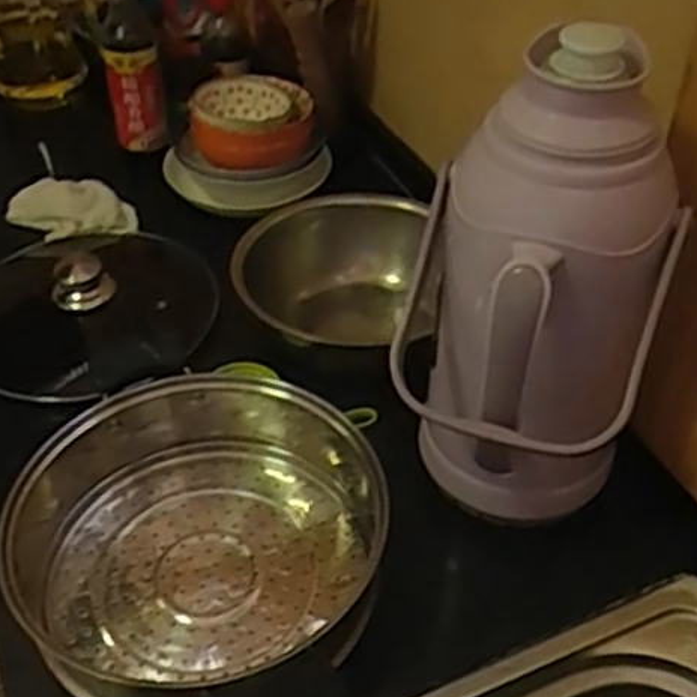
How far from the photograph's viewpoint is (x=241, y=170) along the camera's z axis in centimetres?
108.3

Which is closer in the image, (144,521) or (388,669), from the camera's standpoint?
(388,669)

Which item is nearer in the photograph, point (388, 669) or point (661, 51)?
point (388, 669)

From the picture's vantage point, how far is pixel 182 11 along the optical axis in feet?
4.25

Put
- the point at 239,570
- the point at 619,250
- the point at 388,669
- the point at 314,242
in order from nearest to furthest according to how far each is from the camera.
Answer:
the point at 619,250, the point at 388,669, the point at 239,570, the point at 314,242

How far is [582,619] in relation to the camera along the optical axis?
0.71 m

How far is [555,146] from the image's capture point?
569 millimetres

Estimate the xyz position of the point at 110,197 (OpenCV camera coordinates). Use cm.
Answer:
(-28.1, -17.8, 110.3)

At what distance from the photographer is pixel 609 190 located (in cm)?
58.1

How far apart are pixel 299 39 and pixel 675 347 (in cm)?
63.8

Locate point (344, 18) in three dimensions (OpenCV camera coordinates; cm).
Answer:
(-0.4, -38.5, 109.7)

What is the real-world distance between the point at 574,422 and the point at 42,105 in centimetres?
101.4

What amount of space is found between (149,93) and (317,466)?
0.58 meters

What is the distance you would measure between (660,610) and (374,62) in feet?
2.48

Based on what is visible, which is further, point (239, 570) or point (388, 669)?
point (239, 570)

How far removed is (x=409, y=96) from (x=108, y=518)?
0.66 m

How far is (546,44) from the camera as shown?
0.58 m

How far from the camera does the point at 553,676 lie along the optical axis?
26.59 inches

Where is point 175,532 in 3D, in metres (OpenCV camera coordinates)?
(-0.144, 0.153, 0.771)

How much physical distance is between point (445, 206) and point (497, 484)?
223 mm

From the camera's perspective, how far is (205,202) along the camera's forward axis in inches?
42.75

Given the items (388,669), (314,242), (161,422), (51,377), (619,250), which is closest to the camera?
(619,250)

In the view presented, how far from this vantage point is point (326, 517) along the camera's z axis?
30.64 inches
